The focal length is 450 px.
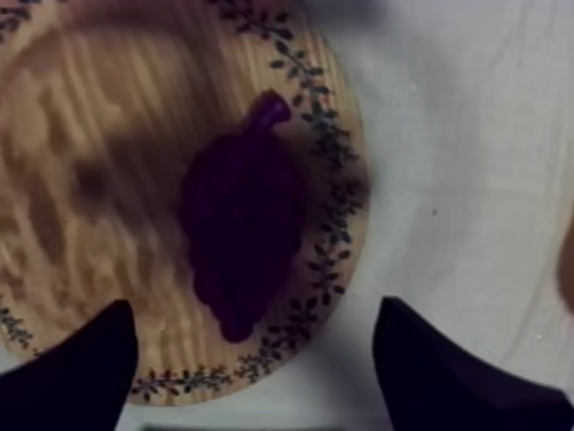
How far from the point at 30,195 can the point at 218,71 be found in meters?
0.146

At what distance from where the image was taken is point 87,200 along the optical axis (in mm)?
255

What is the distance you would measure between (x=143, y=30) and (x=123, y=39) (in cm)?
1.4

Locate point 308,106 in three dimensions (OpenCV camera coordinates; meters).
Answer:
(0.012, -0.058, 0.231)

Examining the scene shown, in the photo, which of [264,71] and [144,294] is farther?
[144,294]

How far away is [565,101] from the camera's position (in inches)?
9.43

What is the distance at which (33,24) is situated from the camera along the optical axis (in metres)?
0.222

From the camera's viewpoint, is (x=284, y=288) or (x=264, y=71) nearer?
(x=264, y=71)

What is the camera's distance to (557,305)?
278 millimetres

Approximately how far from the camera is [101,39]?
0.746 ft

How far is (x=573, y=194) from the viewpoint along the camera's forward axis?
256 millimetres

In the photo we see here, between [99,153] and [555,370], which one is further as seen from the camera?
[555,370]

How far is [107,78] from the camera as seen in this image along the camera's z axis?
9.25 inches

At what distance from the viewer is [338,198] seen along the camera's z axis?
24.4cm

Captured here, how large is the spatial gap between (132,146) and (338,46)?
0.130 metres

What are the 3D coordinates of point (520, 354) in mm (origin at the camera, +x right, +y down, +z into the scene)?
(175, 103, 288)

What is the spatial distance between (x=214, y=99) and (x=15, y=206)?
0.153 meters

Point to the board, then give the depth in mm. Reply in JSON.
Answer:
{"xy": [47, 172], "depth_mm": 250}

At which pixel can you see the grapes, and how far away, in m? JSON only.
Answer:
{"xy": [242, 218], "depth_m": 0.213}
